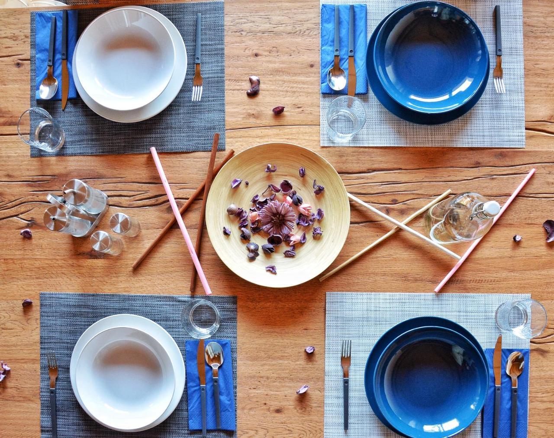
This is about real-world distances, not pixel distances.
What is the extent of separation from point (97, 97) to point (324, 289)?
876mm

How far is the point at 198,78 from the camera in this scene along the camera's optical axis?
126 centimetres

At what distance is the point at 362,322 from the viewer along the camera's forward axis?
124cm

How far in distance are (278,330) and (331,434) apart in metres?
0.34

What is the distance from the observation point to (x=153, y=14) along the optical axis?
1258mm

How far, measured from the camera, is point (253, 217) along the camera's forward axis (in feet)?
3.99

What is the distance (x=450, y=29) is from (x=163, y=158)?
3.05ft

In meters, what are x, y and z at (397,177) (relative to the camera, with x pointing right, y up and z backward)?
(0.36, 0.12, -1.26)

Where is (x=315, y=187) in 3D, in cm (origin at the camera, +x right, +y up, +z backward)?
(11, 9, -122)

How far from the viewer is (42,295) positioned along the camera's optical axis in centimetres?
127

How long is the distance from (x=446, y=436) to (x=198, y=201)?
0.97 meters

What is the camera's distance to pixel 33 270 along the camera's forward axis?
128 centimetres

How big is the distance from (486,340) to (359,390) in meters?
0.40

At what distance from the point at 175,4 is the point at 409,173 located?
88cm

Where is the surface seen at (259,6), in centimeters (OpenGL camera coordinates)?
(-5, 64, -126)

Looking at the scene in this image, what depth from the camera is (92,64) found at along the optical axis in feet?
4.06

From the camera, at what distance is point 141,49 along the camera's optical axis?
4.09 feet

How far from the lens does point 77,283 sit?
1271 mm
